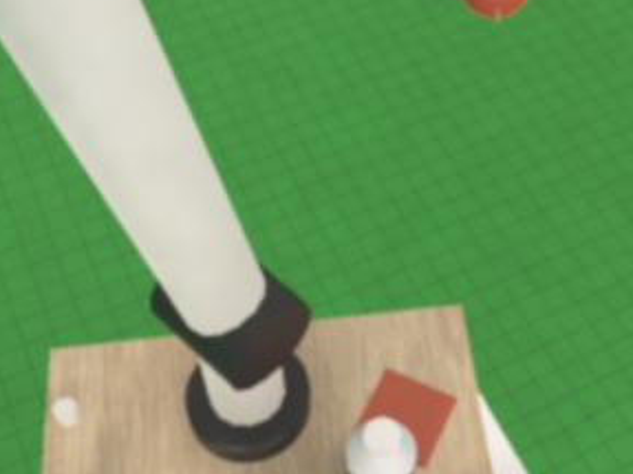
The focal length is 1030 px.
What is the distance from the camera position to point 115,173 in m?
0.593

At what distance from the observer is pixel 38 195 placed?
6.689ft

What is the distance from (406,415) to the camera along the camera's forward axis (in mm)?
993

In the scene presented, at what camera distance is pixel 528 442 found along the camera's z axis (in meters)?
1.723

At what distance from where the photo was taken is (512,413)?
1.752 meters

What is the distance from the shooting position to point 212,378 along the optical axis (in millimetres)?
896

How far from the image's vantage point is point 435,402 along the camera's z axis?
999 mm
